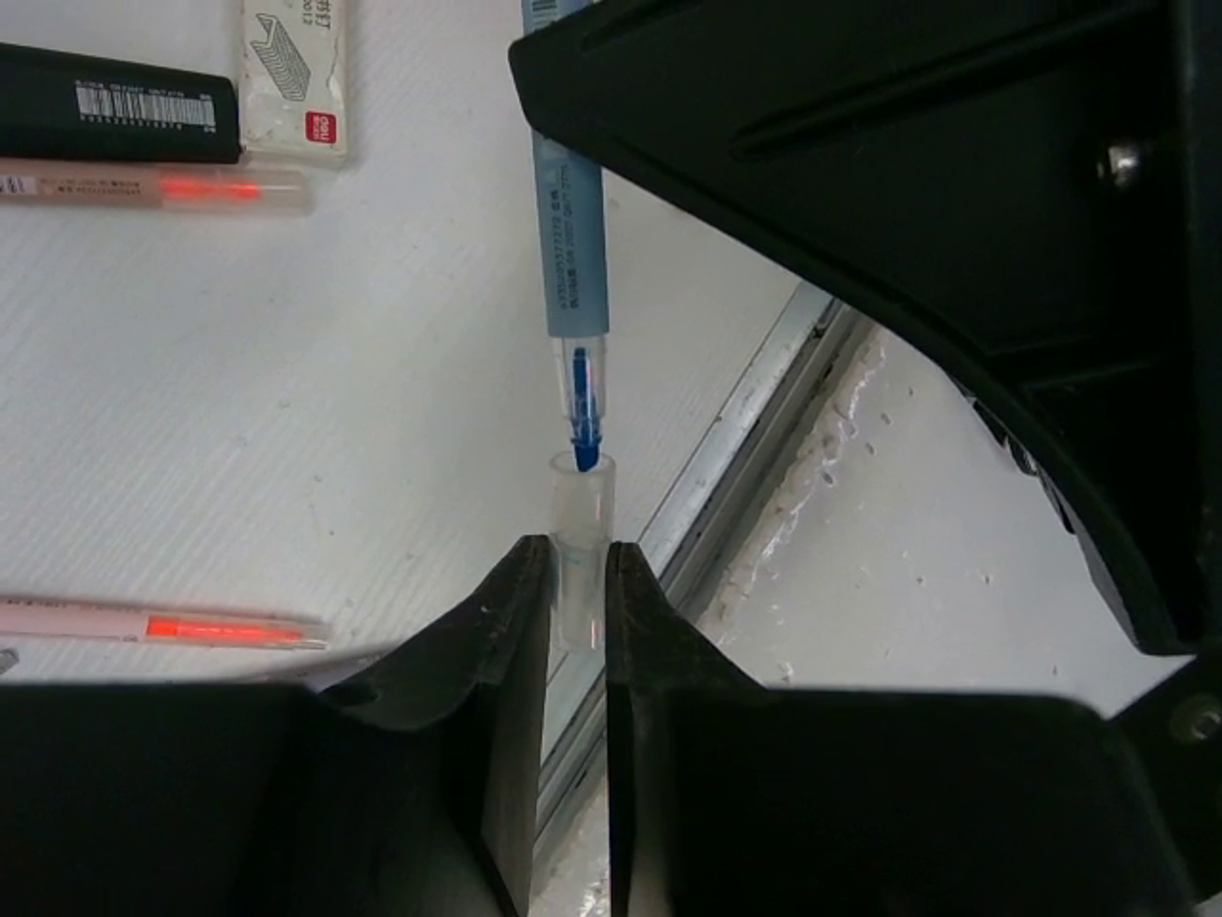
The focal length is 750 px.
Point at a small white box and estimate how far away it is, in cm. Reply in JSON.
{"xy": [294, 56], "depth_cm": 21.2}
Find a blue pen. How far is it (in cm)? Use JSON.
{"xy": [566, 180], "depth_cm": 11.7}
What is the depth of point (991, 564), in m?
0.440
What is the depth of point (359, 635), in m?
0.262
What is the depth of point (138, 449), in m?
0.221
